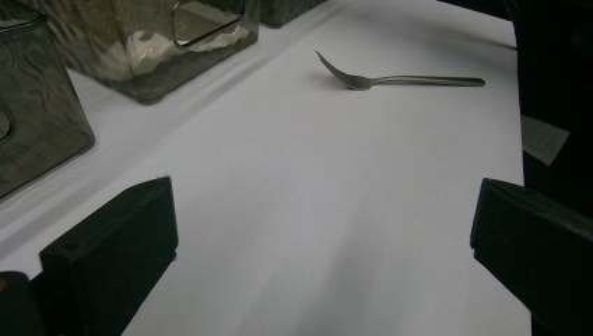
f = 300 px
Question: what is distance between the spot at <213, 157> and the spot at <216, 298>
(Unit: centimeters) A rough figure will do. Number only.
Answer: 9

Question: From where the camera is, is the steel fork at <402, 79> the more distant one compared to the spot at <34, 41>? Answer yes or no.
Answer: Yes

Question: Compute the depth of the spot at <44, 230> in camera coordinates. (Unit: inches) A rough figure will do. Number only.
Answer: 6

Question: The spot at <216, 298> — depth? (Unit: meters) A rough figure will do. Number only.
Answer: 0.14

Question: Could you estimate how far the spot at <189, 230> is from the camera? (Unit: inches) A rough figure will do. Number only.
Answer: 6

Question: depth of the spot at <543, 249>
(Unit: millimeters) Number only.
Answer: 67

